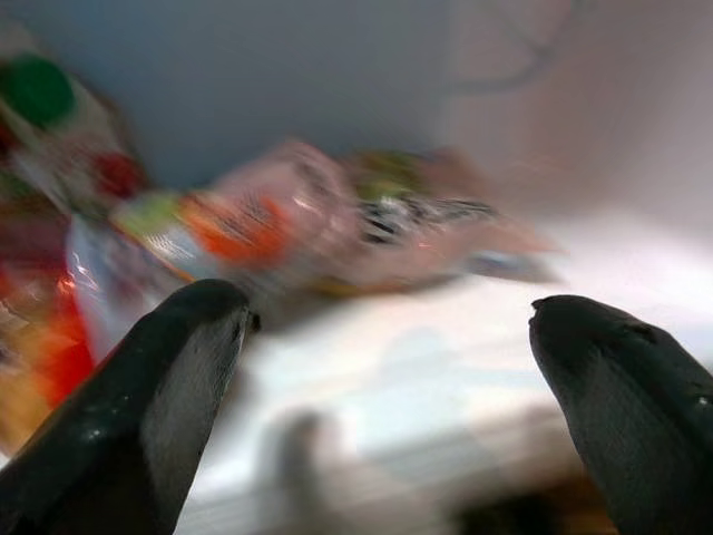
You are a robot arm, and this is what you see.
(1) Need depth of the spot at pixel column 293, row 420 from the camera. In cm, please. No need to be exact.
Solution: It's 16 cm away.
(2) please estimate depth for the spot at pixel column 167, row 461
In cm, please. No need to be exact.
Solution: 7 cm, roughly.
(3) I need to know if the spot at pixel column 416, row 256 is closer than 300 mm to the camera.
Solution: yes
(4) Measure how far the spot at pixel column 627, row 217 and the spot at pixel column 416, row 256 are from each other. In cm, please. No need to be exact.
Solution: Somewhere around 13 cm.
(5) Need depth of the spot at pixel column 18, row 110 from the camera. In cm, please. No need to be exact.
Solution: It's about 20 cm away.
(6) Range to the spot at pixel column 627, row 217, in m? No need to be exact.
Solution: 0.24 m.
